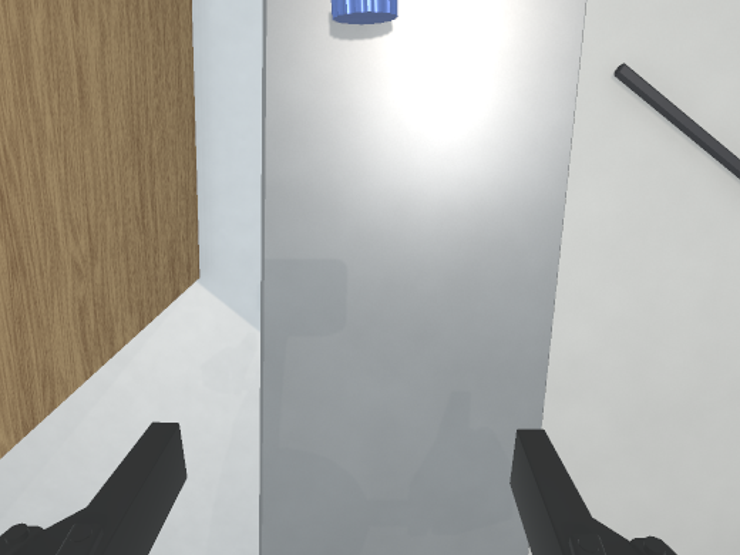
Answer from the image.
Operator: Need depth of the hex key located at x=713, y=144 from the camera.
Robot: 20.3 cm, roughly.
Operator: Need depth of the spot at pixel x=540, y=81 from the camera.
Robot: 20.1 cm, roughly.
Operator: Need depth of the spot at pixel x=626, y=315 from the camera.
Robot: 23.0 cm, roughly.
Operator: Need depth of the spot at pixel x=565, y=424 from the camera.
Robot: 24.7 cm, roughly.
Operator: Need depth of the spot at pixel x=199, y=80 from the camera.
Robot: 104.9 cm, roughly.
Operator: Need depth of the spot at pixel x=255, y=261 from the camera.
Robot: 116.2 cm, roughly.
